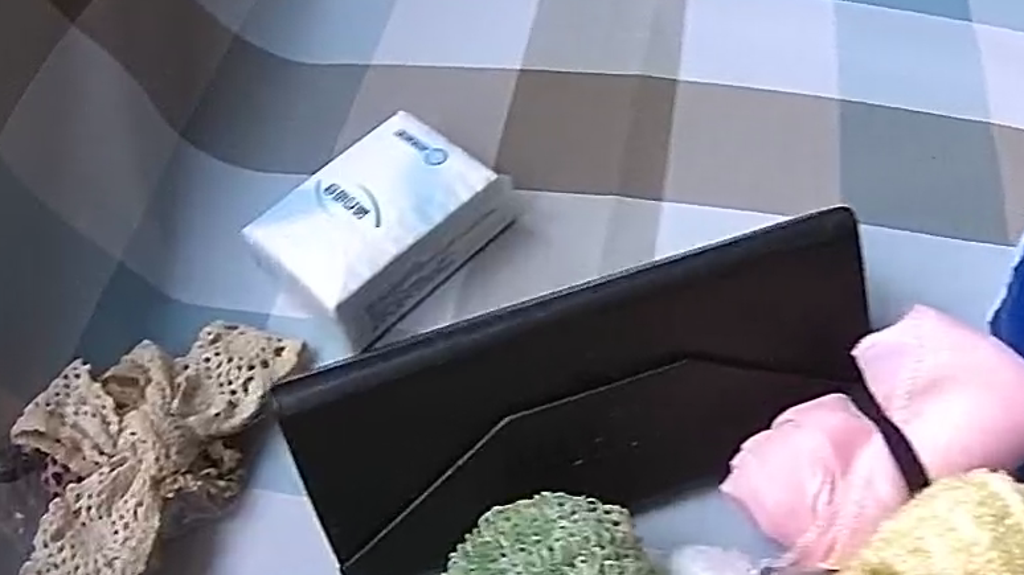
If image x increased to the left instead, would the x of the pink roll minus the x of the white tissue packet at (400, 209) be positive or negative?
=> negative
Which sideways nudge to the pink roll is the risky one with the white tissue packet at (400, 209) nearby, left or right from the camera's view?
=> left
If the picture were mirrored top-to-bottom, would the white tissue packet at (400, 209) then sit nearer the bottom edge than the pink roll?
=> yes
